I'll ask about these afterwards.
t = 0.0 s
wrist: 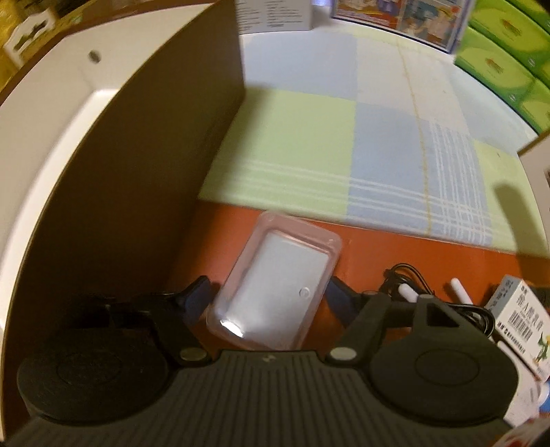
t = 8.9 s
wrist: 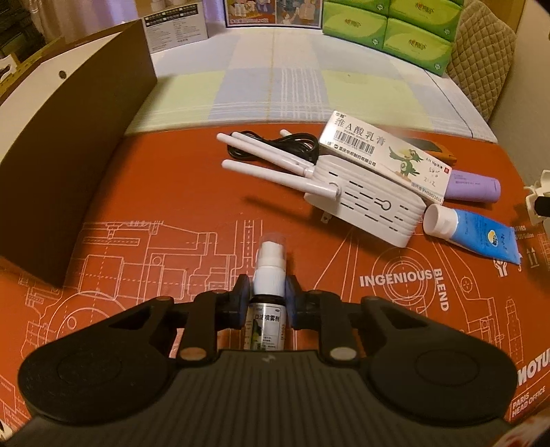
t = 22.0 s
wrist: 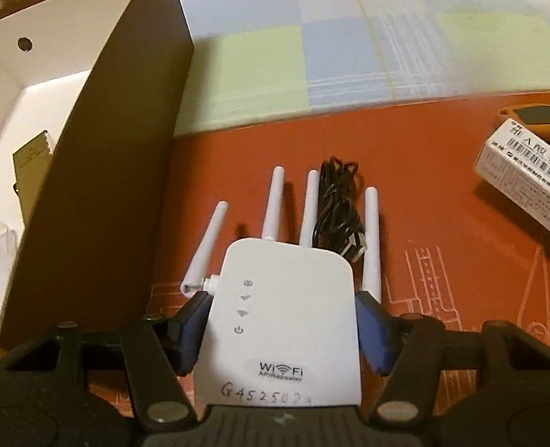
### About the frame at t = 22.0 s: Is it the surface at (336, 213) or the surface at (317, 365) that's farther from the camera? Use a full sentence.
Comparing the surface at (336, 213) with the surface at (317, 365), the object at greater depth is the surface at (336, 213).

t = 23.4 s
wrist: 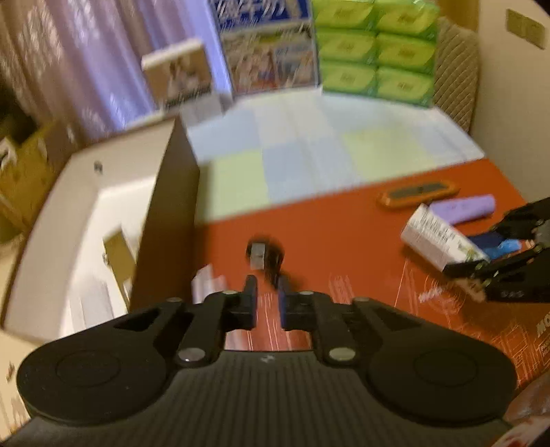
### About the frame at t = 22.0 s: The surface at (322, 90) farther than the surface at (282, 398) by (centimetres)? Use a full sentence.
Taking the surface at (282, 398) as the reference, the surface at (322, 90) is farther away by 20.3 cm.

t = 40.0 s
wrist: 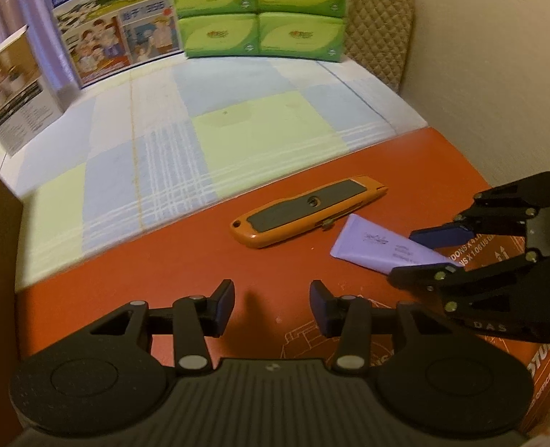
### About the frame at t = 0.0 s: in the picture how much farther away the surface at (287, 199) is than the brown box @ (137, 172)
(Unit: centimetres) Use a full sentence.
The front-to-back separation from the brown box @ (137, 172) back to the surface at (287, 199) is 7.9 cm.

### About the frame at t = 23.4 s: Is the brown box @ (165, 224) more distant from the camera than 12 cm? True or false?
true

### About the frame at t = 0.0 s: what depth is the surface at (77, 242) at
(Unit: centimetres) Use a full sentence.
From the lens, the surface at (77, 242) is about 8.2 cm away.

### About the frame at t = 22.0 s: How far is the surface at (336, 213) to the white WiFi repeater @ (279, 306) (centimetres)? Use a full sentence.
Measured point to point, the surface at (336, 213) and the white WiFi repeater @ (279, 306) are 8.2 cm apart.

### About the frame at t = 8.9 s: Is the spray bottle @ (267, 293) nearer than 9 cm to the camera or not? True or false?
false

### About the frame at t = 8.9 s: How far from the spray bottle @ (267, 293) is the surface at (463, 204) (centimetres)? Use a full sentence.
Between the surface at (463, 204) and the spray bottle @ (267, 293), the distance is 23.0 cm.

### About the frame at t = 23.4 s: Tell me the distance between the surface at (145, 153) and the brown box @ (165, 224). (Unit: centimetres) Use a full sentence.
The distance from the surface at (145, 153) to the brown box @ (165, 224) is 20.9 cm.

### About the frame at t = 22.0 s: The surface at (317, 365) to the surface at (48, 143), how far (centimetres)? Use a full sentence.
In the real scene, the surface at (317, 365) and the surface at (48, 143) are separated by 24.8 cm, point to point.

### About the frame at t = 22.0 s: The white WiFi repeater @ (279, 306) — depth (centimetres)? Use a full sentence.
The camera depth at the white WiFi repeater @ (279, 306) is 13.8 cm.

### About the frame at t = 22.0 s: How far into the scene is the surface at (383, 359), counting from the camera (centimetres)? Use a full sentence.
The estimated depth of the surface at (383, 359) from the camera is 10.5 cm.

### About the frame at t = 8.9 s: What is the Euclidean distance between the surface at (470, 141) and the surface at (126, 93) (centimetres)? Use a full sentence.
The estimated distance from the surface at (126, 93) to the surface at (470, 141) is 47.5 cm.

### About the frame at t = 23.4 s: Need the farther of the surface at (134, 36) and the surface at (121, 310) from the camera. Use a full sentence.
Comparing the surface at (134, 36) with the surface at (121, 310), the object at greater depth is the surface at (134, 36).

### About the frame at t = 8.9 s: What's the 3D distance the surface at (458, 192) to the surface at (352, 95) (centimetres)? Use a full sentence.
The distance from the surface at (458, 192) to the surface at (352, 95) is 19.2 cm.

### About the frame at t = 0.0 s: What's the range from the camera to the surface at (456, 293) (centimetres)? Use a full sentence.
The distance between the lens and the surface at (456, 293) is 14.1 cm.

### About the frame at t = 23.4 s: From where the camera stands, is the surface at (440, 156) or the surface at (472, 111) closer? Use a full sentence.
Of the surface at (440, 156) and the surface at (472, 111), the one in front from the camera's view is the surface at (440, 156).

